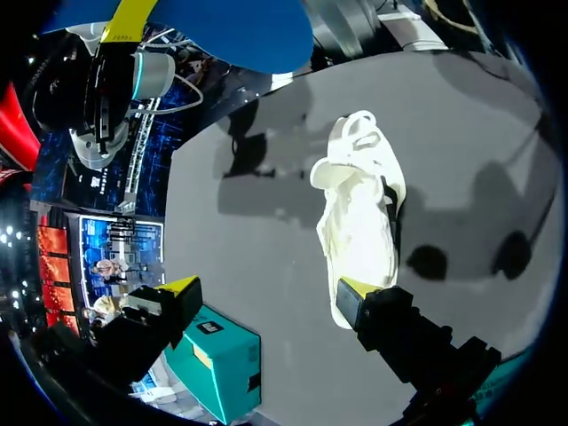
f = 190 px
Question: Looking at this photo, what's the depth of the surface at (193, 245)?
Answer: 57.6 cm.

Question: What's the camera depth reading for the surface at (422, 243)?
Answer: The depth is 20.9 cm.

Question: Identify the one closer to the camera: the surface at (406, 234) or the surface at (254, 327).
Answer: It's the surface at (406, 234).

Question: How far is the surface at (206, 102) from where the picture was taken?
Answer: Approximately 219.7 cm.

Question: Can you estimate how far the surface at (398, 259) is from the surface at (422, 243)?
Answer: Around 4.3 cm, point to point.

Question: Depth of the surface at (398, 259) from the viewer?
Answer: The camera is 22.9 cm from the surface at (398, 259).

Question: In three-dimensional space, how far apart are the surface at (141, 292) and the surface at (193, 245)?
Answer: It's about 56.5 cm.

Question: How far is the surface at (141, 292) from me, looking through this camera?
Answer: Somewhere near 6.1 cm.

